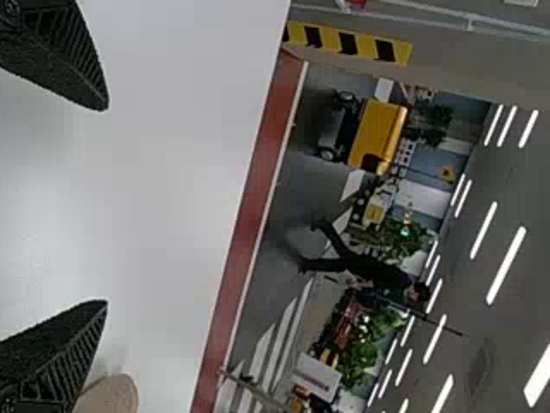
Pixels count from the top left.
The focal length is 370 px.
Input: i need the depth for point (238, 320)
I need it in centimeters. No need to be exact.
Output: It's about 345 centimeters away.
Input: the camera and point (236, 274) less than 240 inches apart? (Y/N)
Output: Y
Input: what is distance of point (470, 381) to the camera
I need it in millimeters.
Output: About 5260 millimeters from the camera.
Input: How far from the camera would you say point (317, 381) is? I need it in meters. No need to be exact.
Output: Point (317, 381) sits about 6.97 meters away.
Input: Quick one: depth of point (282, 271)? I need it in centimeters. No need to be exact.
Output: Approximately 439 centimeters.
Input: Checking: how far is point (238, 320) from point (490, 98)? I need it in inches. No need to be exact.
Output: I'd say 104 inches.
